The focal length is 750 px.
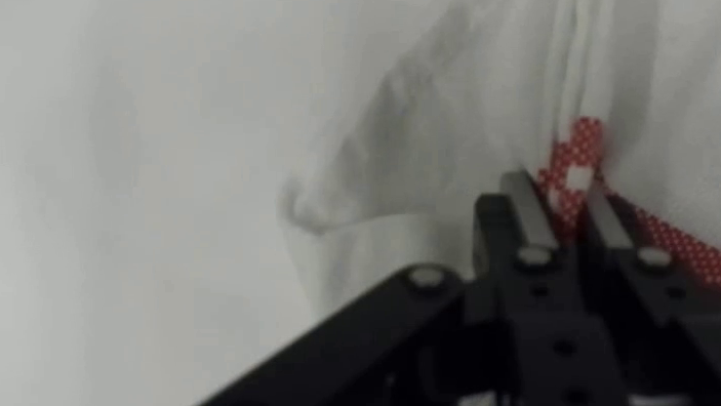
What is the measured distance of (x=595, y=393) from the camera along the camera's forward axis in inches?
3.59

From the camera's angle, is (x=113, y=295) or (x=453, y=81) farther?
(x=113, y=295)

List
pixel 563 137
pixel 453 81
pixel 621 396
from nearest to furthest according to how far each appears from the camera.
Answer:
1. pixel 621 396
2. pixel 563 137
3. pixel 453 81

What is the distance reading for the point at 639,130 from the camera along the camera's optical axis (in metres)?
0.182

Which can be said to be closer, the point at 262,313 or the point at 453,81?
the point at 453,81

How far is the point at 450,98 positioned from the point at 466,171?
0.063 ft

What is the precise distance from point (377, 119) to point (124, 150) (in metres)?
0.073

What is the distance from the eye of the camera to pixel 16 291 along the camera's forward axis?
0.753ft

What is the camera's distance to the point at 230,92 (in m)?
0.209

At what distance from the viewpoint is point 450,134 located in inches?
7.56

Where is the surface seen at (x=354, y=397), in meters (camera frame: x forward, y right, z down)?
(0.099, -0.001, 0.025)

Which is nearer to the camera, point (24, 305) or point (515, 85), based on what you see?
point (515, 85)

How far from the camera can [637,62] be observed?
0.178 m

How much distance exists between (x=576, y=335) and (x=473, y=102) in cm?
9.8

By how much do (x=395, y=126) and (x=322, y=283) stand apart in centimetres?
4.7

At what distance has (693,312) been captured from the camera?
0.109 meters

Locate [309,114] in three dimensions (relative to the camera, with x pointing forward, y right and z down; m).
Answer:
(0.208, -0.014, -0.025)

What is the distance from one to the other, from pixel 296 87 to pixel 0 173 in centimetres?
8.9

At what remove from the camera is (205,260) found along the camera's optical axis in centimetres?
22.2

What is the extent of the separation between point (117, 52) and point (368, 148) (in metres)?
0.074

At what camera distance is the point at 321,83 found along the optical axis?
8.10 inches

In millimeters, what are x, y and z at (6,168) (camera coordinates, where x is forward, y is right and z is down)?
(220, -100, -10)

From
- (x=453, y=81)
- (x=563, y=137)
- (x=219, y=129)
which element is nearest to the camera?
(x=563, y=137)
